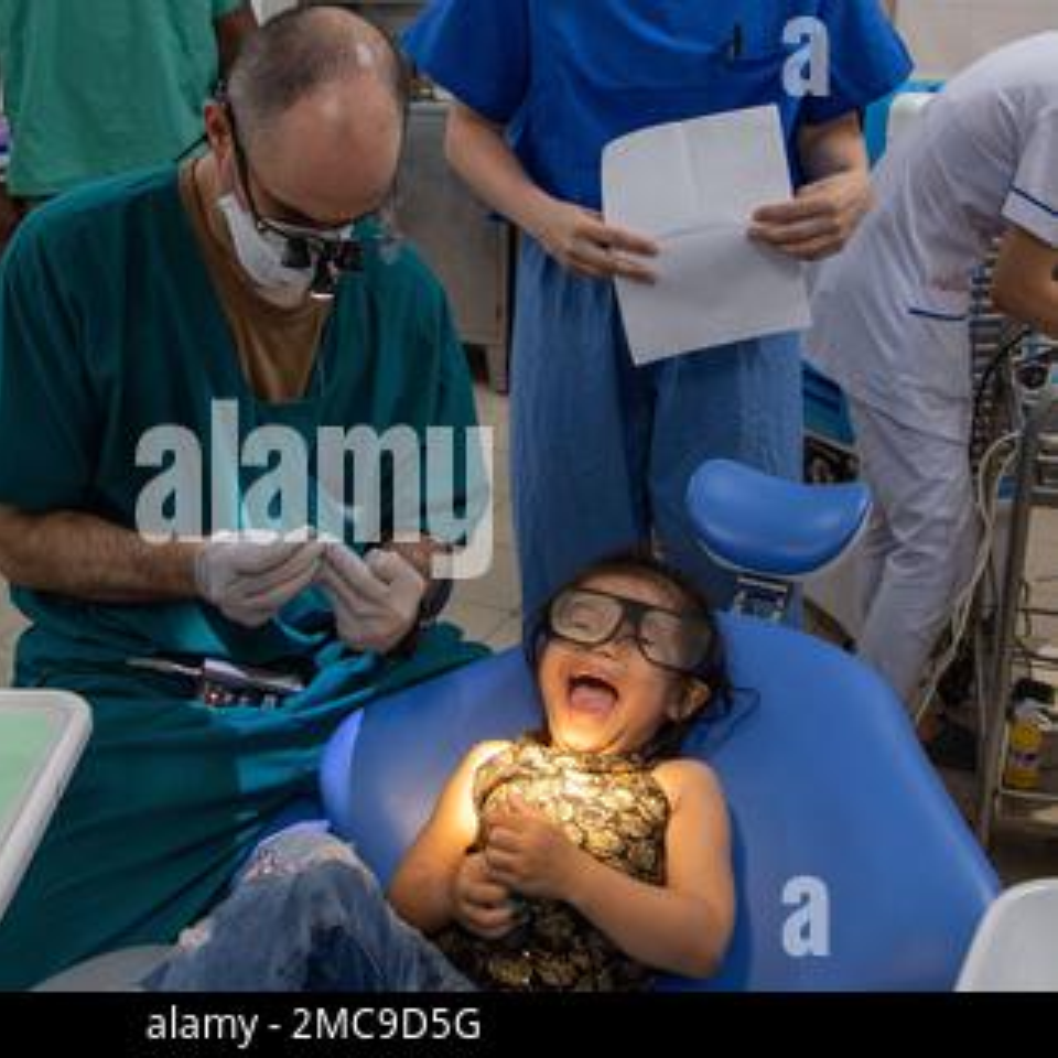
Estimate how far from the lens the white latex glove at column 256, row 573 is. I need it in m. Digits only.
2.00
Would the blue scrub trousers go between two walls 0.6 m apart?
Yes.
Determine whether the white latex glove at column 256, row 573 is narrower than 0.059 m.
No.
How far away does the blue scrub trousers sit from the point where this was shot (m)? Digits only.
2.42
What is the true length of the black sunglasses, not its size in pixels (m)? Digits only.
0.17
